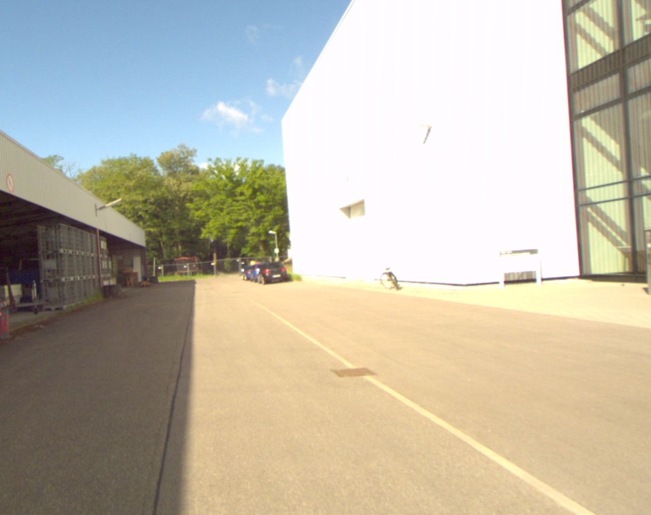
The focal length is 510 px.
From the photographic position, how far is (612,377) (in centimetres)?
739

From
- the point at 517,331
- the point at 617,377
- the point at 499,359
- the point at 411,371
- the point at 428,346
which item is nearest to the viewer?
the point at 617,377

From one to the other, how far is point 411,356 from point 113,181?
5740 cm

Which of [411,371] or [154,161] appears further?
[154,161]

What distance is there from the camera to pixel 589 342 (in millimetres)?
9464

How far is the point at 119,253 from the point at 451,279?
40.2 metres

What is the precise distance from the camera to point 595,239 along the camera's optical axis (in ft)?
66.5

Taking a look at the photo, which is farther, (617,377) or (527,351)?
(527,351)

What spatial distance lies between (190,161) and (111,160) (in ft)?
40.7

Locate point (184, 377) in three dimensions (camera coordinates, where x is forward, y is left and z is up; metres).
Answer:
(7.41, 2.16, -1.81)

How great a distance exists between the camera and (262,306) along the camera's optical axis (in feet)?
64.2

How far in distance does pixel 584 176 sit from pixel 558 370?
46.4 feet

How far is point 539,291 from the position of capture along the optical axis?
18057 mm

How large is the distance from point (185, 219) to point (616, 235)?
55.2 meters

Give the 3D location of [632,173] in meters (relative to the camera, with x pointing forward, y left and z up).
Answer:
(20.67, -9.58, 2.74)

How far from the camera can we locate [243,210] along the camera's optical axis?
206 feet

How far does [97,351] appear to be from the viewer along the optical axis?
944 cm

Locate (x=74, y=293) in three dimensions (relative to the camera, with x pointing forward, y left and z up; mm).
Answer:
(20349, 11028, -1559)

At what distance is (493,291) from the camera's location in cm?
1884

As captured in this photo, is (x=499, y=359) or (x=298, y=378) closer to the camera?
(x=298, y=378)

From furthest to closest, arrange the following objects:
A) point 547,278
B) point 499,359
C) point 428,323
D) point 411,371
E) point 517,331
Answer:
point 547,278, point 428,323, point 517,331, point 499,359, point 411,371

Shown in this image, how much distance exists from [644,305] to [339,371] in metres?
8.41

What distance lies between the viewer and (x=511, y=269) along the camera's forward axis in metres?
18.7
